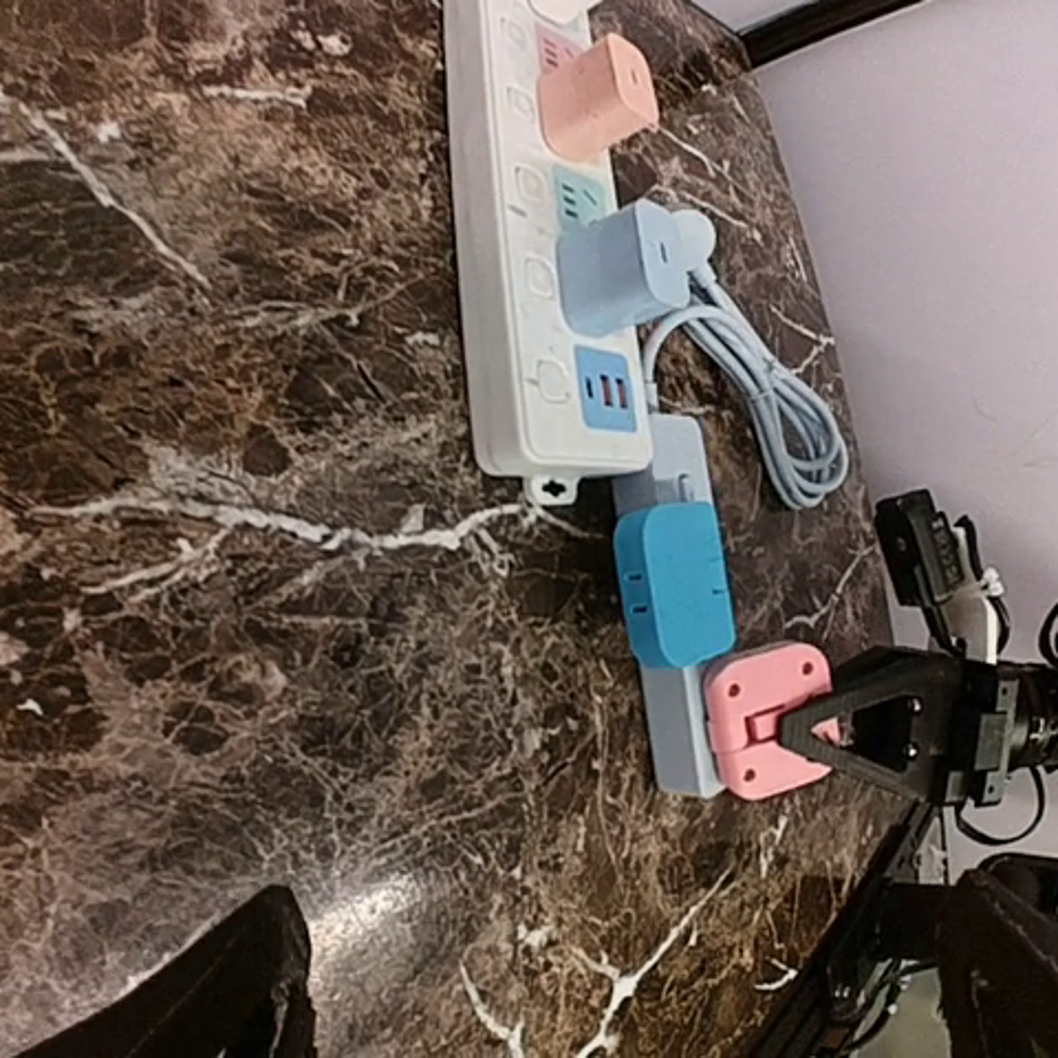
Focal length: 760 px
<question>Sliding a ruler held flat across the picture from its top edge downward, which of the pink plug near (x=600, y=98) or the blue plug near (x=620, y=263) does the ruler reach first?
1: the pink plug
2: the blue plug</question>
<answer>1: the pink plug</answer>
<question>If the robot must leave behind whichever item appears nearer the top of the photo, which of the pink plug near (x=600, y=98) or the blue plug near (x=620, y=263) does it take?
1: the blue plug
2: the pink plug</question>
<answer>1: the blue plug</answer>
